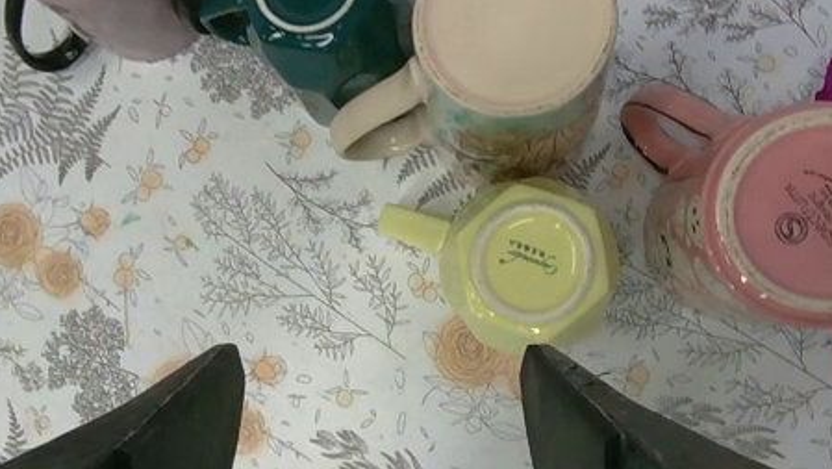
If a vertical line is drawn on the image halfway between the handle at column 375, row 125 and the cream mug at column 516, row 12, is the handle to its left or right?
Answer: left
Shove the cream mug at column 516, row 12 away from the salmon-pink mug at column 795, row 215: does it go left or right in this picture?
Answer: left
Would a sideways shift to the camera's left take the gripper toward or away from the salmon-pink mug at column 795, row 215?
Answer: away from
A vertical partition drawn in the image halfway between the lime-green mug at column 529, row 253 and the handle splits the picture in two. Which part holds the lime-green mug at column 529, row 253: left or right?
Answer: right
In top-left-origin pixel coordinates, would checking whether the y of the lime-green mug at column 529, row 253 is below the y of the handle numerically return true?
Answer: no
